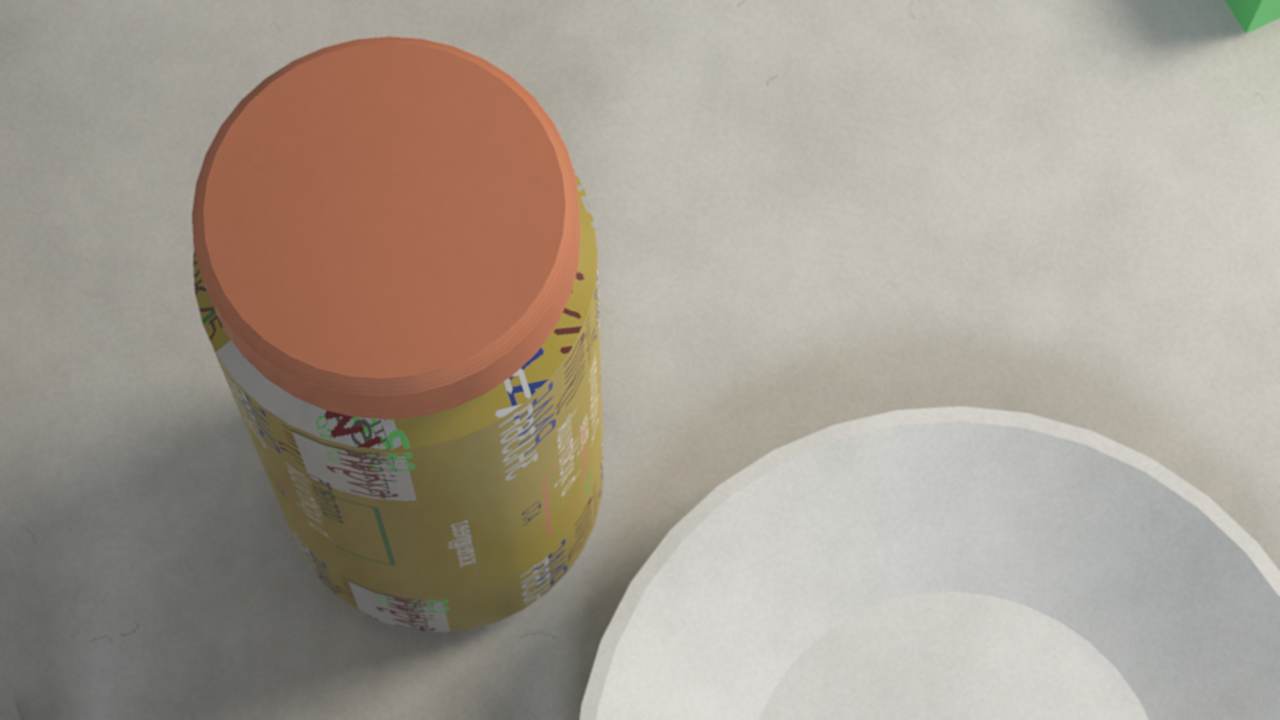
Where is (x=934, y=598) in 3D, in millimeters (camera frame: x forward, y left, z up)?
(535, -56, -46)

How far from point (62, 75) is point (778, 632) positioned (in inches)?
7.37

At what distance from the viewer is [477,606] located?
51.7 cm

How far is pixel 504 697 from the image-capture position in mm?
533

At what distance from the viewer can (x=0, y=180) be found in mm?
567

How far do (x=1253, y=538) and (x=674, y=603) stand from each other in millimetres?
116

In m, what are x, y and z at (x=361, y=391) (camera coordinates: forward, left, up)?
(0.403, 0.040, -0.005)

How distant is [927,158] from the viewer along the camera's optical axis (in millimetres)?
569

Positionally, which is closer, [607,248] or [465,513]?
[465,513]

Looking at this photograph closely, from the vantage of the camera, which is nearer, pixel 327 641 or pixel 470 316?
pixel 470 316

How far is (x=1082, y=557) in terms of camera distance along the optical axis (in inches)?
20.92

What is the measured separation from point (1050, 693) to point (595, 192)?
5.33 inches

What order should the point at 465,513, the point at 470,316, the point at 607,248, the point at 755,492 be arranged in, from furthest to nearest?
the point at 607,248 → the point at 755,492 → the point at 465,513 → the point at 470,316

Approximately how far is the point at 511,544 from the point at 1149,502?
124mm

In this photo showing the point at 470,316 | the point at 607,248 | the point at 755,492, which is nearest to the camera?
the point at 470,316

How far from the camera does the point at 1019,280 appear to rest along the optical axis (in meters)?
0.56

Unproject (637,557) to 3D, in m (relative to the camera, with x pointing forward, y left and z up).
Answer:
(0.542, 0.000, -0.038)

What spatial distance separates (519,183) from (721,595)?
13.6cm

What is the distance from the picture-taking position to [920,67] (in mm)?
576

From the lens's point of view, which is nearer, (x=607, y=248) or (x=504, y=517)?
(x=504, y=517)

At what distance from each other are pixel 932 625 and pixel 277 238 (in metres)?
0.18

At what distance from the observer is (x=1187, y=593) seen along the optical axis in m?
0.53

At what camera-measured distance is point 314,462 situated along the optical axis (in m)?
0.44
